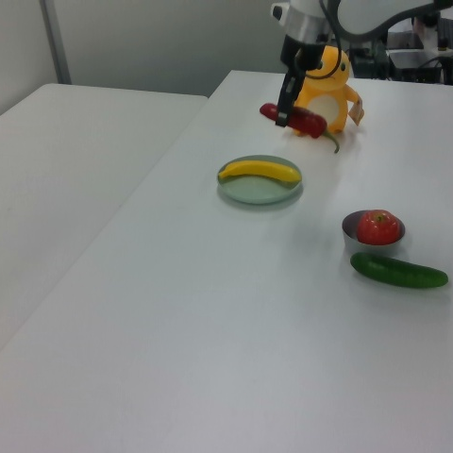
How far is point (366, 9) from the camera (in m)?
0.85
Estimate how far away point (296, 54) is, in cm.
103.5
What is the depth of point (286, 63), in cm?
105.7
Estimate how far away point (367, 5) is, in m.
0.85
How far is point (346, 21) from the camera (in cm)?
87.3
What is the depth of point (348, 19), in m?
0.87
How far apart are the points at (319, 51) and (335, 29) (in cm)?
12.9
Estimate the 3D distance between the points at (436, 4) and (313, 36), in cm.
22.3
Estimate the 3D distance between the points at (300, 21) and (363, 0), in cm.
15.9
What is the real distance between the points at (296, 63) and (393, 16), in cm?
21.9
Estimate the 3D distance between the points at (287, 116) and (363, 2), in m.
0.31
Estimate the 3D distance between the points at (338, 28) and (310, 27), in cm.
10.7
